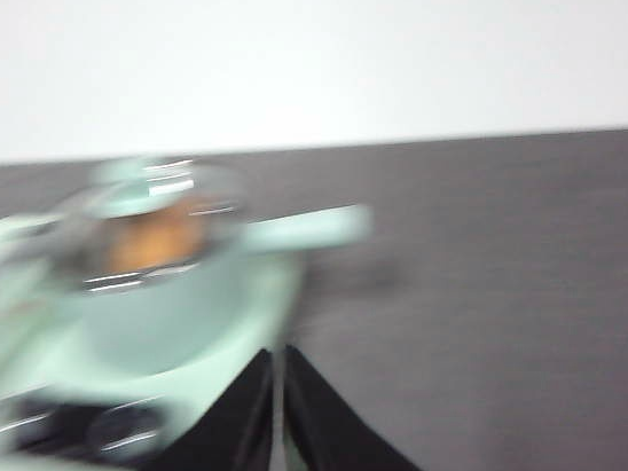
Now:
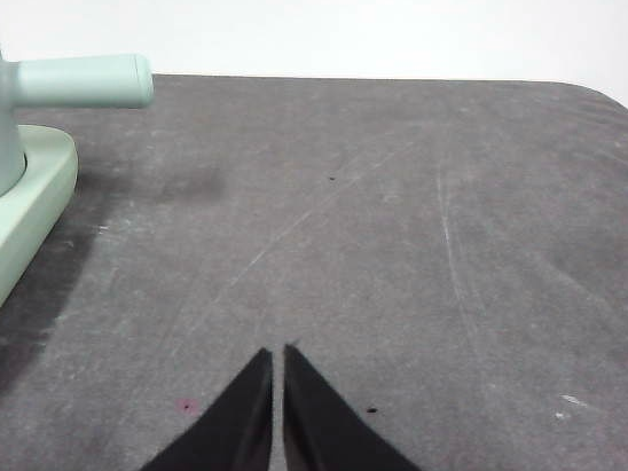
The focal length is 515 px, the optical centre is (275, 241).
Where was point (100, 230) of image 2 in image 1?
[313, 328]
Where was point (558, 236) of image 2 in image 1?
out of view
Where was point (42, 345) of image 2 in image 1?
hidden
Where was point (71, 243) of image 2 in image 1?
[293, 341]
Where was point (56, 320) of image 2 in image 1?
hidden
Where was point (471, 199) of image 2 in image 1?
out of view
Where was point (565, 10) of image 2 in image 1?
out of view
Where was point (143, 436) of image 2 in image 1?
out of view
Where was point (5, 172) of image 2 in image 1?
[253, 303]
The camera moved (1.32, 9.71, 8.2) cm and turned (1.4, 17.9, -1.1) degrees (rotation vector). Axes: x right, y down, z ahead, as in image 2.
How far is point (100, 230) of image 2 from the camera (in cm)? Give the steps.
In image 1: (313, 328)
Lens distortion: small
Without the rotation = (313, 328) rotated by (-1.4, -17.9, 1.1) degrees = (148, 343)
Disparity in y = 343 − 230 = 113 px
Pixels from centre = 343 − 241 = 102 px
Depth = (focal length × move down − pixels from centre × move ahead) / disparity = (515 × 9.71 − 102 × 8.2) / 113 = (5000.65 − 836.4) / 113 = 4164.25 / 113 = 36.9 cm
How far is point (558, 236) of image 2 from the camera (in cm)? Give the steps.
In image 1: out of view, so can't triangulate
Depth by eye ≈ 38.6 cm
